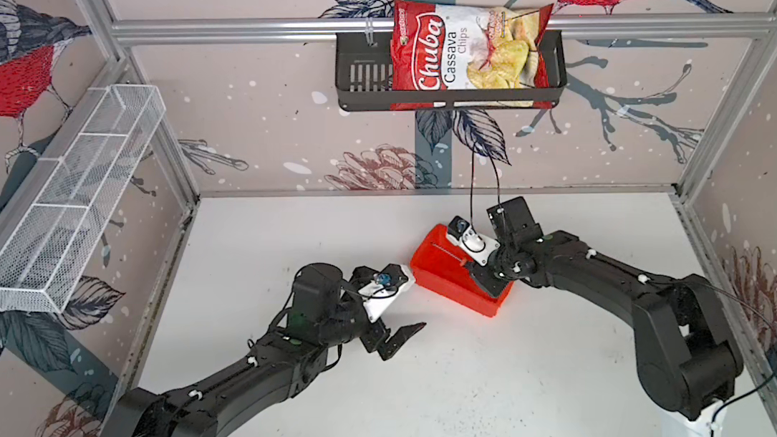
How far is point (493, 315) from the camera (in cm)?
101.4
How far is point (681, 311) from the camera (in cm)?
59.9
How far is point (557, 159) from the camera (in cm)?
121.1
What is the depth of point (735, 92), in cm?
104.9
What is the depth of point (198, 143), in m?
1.166
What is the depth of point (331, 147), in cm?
119.8
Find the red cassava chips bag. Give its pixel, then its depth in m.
(437, 45), 0.891 m
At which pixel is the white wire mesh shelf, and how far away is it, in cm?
(91, 173), 83.7 cm
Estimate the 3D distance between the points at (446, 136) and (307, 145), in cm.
31.6
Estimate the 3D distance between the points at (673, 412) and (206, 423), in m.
0.470
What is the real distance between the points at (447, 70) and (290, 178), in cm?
52.2
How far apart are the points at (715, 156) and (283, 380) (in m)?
1.055
